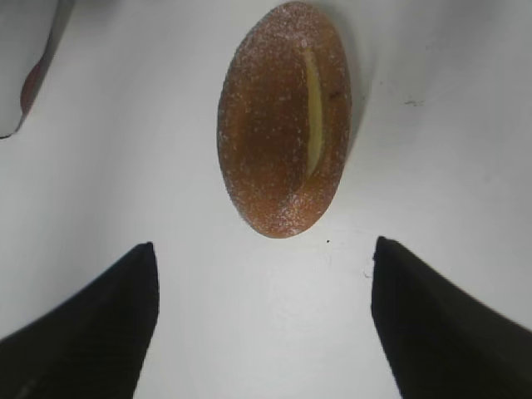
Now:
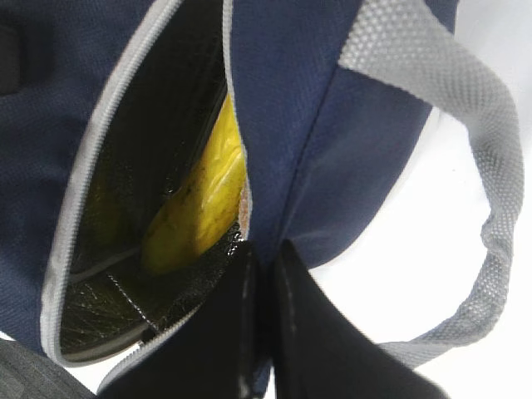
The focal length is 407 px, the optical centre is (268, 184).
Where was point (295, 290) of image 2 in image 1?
on the gripper
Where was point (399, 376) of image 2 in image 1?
on the gripper
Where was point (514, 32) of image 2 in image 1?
out of view
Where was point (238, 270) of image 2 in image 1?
on the gripper
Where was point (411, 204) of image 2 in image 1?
out of view
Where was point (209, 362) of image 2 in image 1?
on the gripper
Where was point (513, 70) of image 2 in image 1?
out of view
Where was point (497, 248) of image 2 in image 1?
out of view
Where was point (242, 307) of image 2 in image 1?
on the gripper
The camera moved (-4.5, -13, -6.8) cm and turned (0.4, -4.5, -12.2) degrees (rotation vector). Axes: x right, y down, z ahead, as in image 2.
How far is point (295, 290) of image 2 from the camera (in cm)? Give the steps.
In image 1: it moves with the camera, so can't triangulate
Depth ≈ 8.9 cm
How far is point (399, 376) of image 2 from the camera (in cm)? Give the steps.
In image 1: it moves with the camera, so can't triangulate
Depth ≈ 6.0 cm
